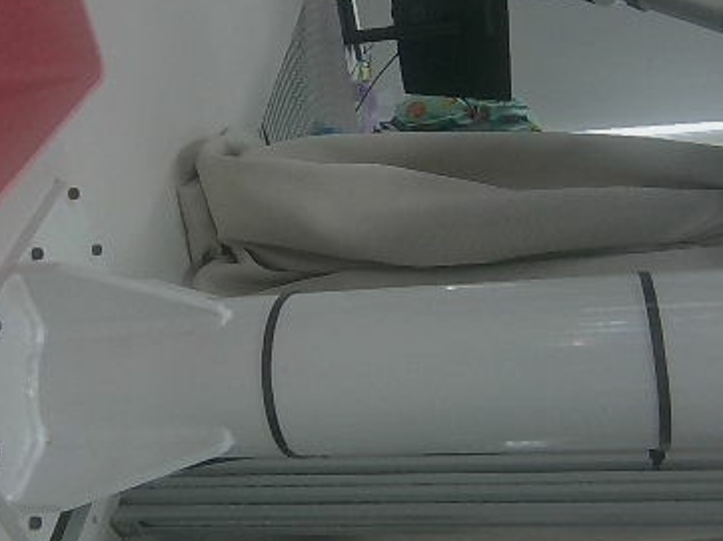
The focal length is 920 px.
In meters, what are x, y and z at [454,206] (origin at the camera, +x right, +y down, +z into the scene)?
(0.102, -0.070, 1.007)

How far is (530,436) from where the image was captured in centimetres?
64.0

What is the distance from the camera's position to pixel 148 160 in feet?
3.125

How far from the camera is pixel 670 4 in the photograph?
3.917 feet

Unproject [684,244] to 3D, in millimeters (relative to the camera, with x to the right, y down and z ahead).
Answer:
(359, -30, 1040)

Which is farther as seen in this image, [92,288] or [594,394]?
[92,288]

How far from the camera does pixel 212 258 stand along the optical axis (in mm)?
1071

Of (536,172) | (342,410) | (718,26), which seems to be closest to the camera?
(342,410)

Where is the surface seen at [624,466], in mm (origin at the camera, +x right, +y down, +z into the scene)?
(205, 153, 742)

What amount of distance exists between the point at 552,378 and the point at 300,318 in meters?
0.180

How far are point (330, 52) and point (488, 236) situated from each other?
1.117 m

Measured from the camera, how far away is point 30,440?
669 mm

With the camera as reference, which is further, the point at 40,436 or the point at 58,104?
the point at 40,436

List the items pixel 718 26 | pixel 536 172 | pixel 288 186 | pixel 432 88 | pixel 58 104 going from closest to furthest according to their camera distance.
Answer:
pixel 58 104
pixel 288 186
pixel 536 172
pixel 718 26
pixel 432 88

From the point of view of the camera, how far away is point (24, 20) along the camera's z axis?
60.5 centimetres

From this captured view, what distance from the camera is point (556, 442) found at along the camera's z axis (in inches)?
25.36

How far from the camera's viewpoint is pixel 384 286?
1024 millimetres

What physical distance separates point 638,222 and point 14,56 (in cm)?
68.4

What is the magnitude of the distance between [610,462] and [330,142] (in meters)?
0.510

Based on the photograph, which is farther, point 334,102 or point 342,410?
point 334,102

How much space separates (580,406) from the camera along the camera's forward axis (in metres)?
0.621

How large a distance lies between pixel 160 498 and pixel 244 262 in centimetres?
30.8

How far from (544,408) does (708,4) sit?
742 millimetres
